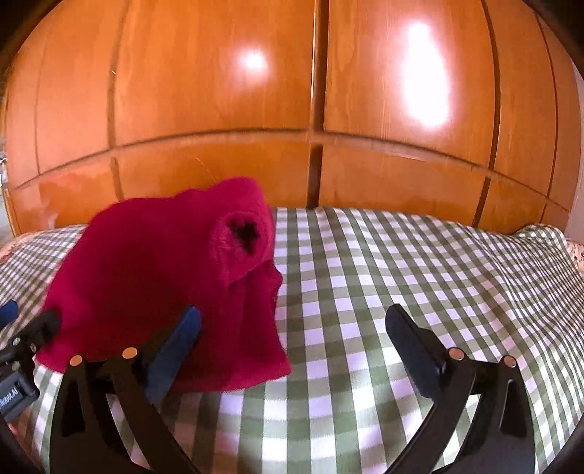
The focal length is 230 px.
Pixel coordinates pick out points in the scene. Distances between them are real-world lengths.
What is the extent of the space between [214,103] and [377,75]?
9.96 inches

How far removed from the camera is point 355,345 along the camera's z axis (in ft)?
0.488

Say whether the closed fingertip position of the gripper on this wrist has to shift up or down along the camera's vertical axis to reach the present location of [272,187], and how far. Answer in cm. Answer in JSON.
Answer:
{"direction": "up", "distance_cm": 12.7}

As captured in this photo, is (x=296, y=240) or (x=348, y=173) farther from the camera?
(x=348, y=173)

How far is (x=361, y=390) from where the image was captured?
0.118 metres

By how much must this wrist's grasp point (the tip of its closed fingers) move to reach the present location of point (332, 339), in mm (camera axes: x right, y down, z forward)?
(31, 34, 26)

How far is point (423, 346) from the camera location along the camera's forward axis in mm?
69

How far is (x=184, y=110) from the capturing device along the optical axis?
10.79 inches

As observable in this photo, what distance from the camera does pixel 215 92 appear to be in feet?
0.870

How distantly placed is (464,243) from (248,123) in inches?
14.93

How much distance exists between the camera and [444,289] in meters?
0.208

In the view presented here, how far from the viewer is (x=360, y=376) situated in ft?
0.416

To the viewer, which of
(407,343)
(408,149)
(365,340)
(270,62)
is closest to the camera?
(407,343)

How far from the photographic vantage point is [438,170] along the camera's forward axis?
1.051ft

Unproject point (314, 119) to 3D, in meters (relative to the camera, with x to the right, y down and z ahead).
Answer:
(0.038, -0.190, 0.297)

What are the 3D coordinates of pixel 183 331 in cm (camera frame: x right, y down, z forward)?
(-5.0, 4.1, 9.2)

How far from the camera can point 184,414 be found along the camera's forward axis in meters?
0.098

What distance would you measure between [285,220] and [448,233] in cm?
26.2

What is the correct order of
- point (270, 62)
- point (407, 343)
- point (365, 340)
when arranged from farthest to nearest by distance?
point (270, 62), point (365, 340), point (407, 343)

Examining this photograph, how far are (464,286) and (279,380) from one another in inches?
9.33

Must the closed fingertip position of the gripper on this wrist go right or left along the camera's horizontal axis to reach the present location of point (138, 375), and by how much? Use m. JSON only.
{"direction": "left", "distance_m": 0.057}

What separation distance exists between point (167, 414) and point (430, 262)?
0.313m

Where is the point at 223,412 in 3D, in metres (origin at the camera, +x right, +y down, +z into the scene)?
(-0.040, 0.104, 0.105)

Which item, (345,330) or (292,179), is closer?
(345,330)

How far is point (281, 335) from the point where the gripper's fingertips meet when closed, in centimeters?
4.7

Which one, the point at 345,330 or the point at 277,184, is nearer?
the point at 345,330

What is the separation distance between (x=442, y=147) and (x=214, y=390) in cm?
45.3
